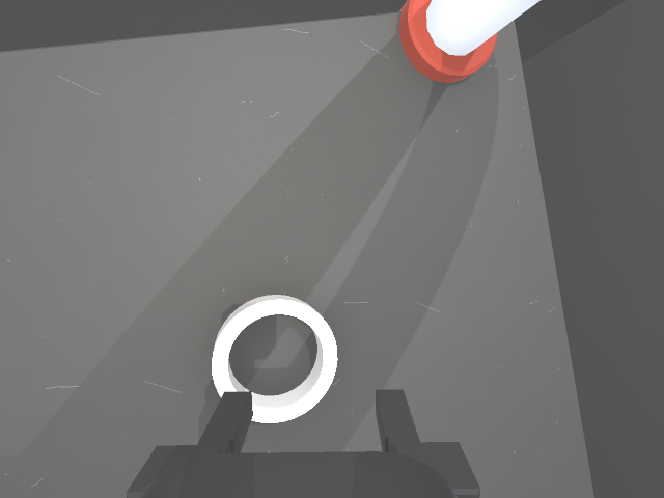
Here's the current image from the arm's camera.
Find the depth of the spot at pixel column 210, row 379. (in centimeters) 31.1 centimeters from the camera.
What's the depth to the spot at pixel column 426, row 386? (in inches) About 14.2 inches.
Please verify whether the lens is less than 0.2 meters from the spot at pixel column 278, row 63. No
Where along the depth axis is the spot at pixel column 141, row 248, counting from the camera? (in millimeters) I'd estimate 294 millimeters.
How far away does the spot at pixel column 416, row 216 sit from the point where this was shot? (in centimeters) Estimated at 35.1 centimeters.
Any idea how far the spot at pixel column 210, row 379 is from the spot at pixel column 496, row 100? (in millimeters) About 369 millimeters, straight-line.
